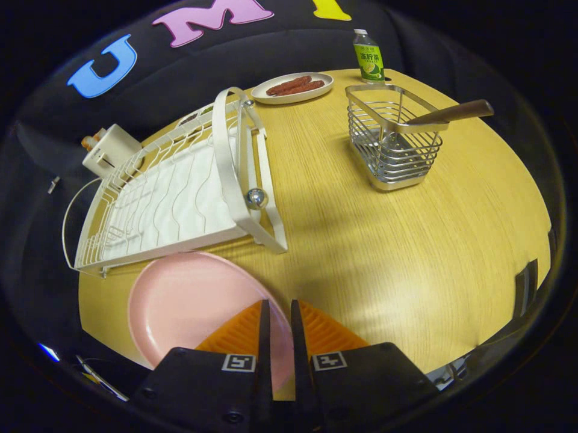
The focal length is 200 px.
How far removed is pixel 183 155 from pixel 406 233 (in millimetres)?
390

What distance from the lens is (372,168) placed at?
0.614ft

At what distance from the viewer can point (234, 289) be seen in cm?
16.4

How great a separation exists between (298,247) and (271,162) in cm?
14.6

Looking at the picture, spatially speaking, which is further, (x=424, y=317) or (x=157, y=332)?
(x=157, y=332)

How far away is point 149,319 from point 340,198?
0.905 feet

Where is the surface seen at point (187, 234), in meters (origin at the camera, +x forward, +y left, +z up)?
(0.228, 0.130, -0.025)

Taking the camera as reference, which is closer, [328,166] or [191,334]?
[191,334]

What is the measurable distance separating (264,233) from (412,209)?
0.151 metres

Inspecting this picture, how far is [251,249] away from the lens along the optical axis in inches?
7.85

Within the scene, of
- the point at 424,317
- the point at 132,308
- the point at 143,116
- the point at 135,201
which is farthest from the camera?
the point at 143,116

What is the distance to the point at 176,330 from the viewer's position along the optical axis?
0.153 m

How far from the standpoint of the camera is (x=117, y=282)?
0.239m

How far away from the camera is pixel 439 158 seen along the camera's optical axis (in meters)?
0.195

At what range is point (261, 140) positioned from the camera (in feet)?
0.907

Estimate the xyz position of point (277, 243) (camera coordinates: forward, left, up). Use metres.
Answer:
(0.157, 0.009, -0.025)

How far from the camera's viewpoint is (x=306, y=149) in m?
0.259

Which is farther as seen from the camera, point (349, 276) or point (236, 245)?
point (236, 245)

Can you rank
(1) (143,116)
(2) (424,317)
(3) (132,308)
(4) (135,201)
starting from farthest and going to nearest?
1. (1) (143,116)
2. (4) (135,201)
3. (3) (132,308)
4. (2) (424,317)

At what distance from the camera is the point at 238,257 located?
0.198 metres

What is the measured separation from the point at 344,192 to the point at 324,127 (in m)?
0.148

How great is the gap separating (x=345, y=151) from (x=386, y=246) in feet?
0.491

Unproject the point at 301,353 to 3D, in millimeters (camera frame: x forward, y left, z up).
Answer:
(71, -7, -74)
